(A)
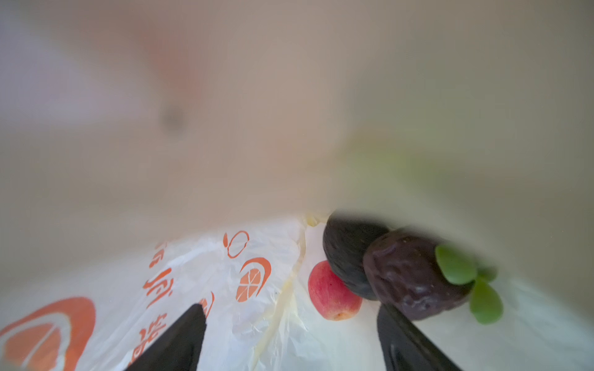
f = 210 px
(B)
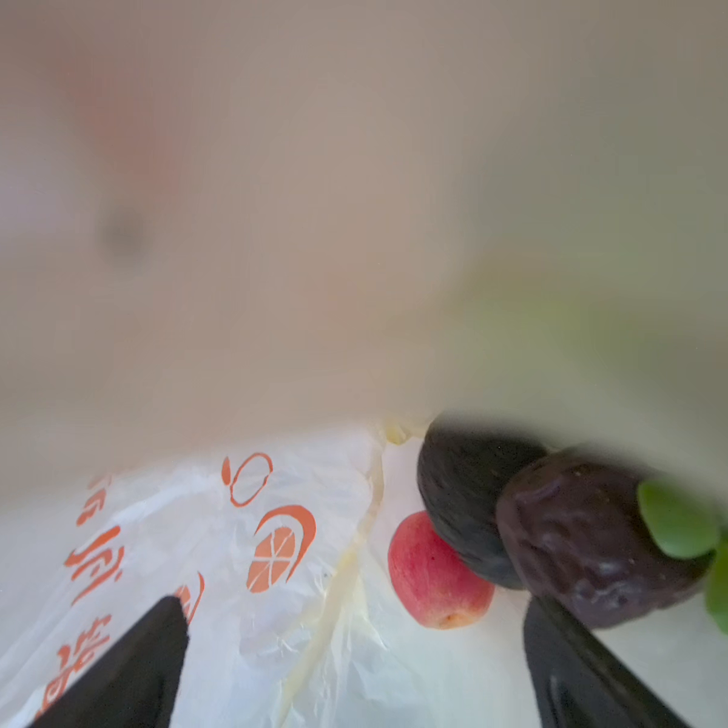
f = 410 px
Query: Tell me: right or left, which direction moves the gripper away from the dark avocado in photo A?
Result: left
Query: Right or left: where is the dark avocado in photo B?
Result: right
